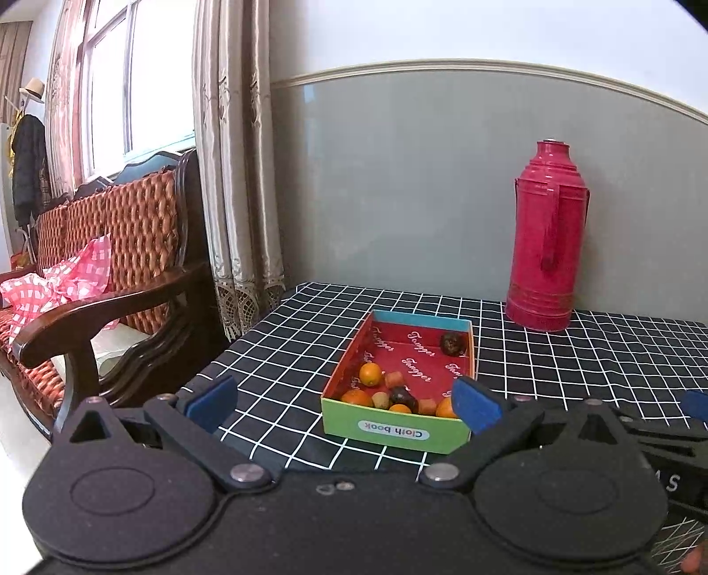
Farther one, the spot at pixel (518, 229) or the spot at pixel (143, 337)?
The spot at pixel (143, 337)
What's the camera's distance to the spot at pixel (384, 282)?
82.4 cm
Given the spot at pixel (479, 556) and the spot at pixel (94, 140), return the one farther from the camera.
The spot at pixel (94, 140)
What's the z-distance of the spot at pixel (472, 113) from the camera?
60.5 cm
